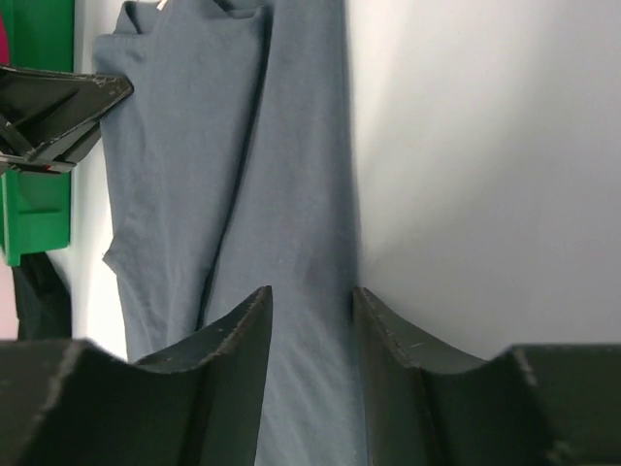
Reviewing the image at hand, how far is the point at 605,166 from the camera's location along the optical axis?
0.300 ft

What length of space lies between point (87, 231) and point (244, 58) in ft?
1.006

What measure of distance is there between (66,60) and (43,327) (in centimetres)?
34.4

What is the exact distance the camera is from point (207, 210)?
20.4 cm

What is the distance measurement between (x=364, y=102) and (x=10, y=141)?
0.256 meters

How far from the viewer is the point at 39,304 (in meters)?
0.487

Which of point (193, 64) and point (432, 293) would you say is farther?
point (193, 64)

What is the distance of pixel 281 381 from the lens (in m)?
0.173

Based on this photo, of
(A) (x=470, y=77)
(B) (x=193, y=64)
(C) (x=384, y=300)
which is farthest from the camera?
(B) (x=193, y=64)

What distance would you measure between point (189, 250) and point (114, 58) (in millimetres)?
170

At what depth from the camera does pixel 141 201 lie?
26.8 cm

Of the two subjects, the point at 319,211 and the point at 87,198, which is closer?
the point at 319,211

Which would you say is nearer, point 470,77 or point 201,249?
point 470,77

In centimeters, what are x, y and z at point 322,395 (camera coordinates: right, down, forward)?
(0.3, 6.6, 15.6)

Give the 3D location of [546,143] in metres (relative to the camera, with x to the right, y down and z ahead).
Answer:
(0.061, -0.024, 0.099)

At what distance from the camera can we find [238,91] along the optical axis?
178 mm

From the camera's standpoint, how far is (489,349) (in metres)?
0.115

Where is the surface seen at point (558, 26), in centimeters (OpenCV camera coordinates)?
(6.2, -5.3, 9.5)

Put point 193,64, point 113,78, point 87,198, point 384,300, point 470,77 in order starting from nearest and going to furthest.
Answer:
1. point 470,77
2. point 384,300
3. point 193,64
4. point 113,78
5. point 87,198

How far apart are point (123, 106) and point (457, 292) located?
26.7cm

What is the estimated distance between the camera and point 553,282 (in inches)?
4.01

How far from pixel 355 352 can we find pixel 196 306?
115 mm

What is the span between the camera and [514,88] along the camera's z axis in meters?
0.103
